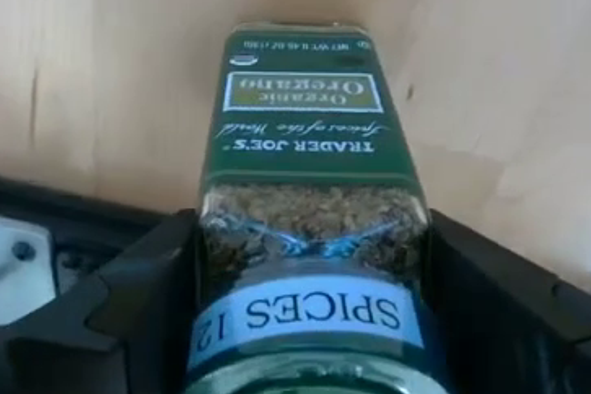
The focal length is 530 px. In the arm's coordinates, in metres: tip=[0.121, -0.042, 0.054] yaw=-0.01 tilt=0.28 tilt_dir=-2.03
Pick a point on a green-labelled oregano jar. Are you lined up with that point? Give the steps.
Green-labelled oregano jar: at (306, 192)
Spot straight below the gripper: (302, 75)
Offset right in the image ≈ 0.002 m
Offset up in the image ≈ 0.018 m (measured parallel to the ground, though from here the point appears below the landing spot)
Image right, in the arm's axes = (cos(yaw), sin(yaw)) = (cos(-0.01), sin(-0.01)) = (1.000, -0.010)
Image up, in the arm's axes = (-sin(yaw), cos(yaw)) = (0.010, 1.000)
Move = offset right · image right + offset up · image up = 0.002 · (1.000, -0.010) + 0.018 · (0.010, 1.000) = (0.002, 0.018) m
Goal = tip + move = (0.121, -0.042) + (0.002, 0.018) = (0.123, -0.024) m
Distance to move = √(0.002² + 0.018²) = 0.018 m
Lined up (within 0.02 m)? 0.018 < 0.02, so yes
